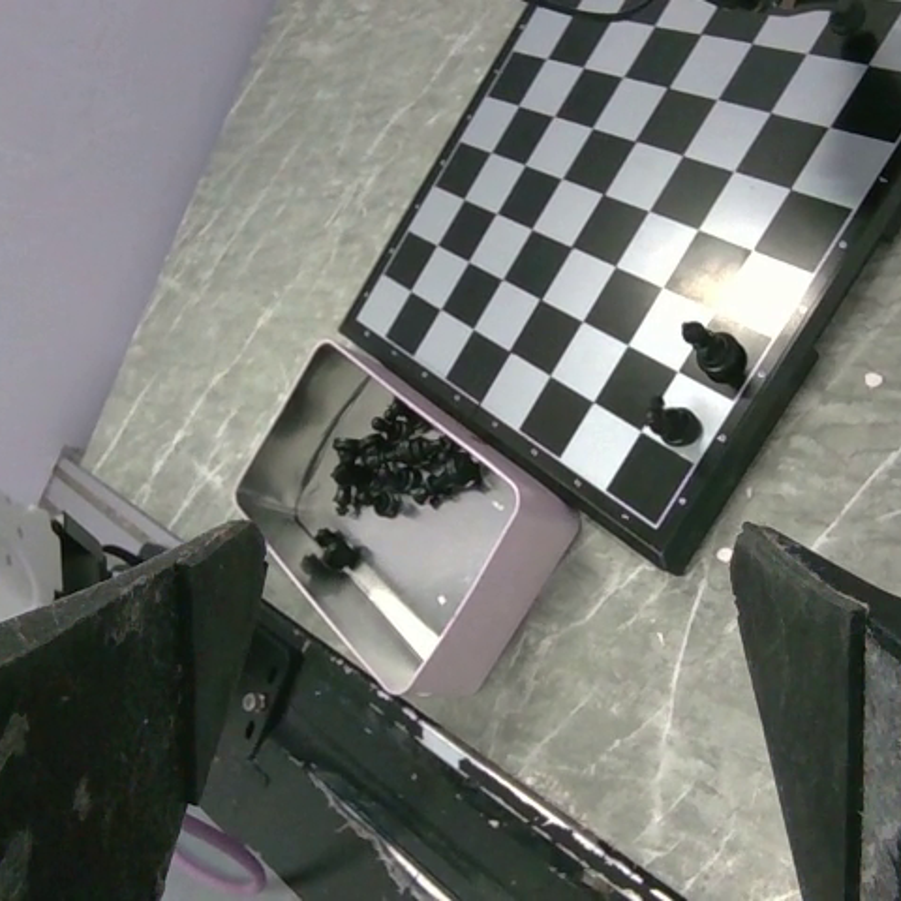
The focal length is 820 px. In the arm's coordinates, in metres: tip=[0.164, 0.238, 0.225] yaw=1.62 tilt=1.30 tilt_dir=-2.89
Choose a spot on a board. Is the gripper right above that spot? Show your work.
Board: pixel (697, 149)
Where the gripper would land: (834, 658)
Error right in the picture ~ -0.028 m
Error up in the picture ~ 0.242 m
Picture right, in the arm's axes = (cos(yaw), sin(yaw)) = (cos(1.62), sin(1.62)) = (-0.049, 0.999)
Picture up, in the arm's axes = (-sin(yaw), cos(yaw)) = (-0.999, -0.049)
Move = error right * picture right + error up * picture up = -0.028 * (-0.049, 0.999) + 0.242 * (-0.999, -0.049) = (-0.240, -0.040) m
Target = tip + move = (0.164, 0.238) + (-0.240, -0.040) = (-0.076, 0.198) m
Length of the move = sqrt((-0.240)**2 + (-0.040)**2) = 0.243 m
Lined up (within 0.02 m)? 0.243 >= 0.02, so no
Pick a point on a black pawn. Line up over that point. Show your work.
Black pawn: pixel (719, 351)
Where the gripper would land: (834, 658)
Error right in the picture ~ -0.024 m
Error up in the picture ~ 0.126 m
Picture right, in the arm's axes = (cos(yaw), sin(yaw)) = (cos(1.62), sin(1.62)) = (-0.049, 0.999)
Picture up, in the arm's axes = (-sin(yaw), cos(yaw)) = (-0.999, -0.049)
Move = error right * picture right + error up * picture up = -0.024 * (-0.049, 0.999) + 0.126 * (-0.999, -0.049) = (-0.125, -0.030) m
Target = tip + move = (0.164, 0.238) + (-0.125, -0.030) = (0.039, 0.208) m
Length of the move = sqrt((-0.125)**2 + (-0.030)**2) = 0.129 m
Lined up before moving (within 0.02 m)? 0.129 >= 0.02, so no
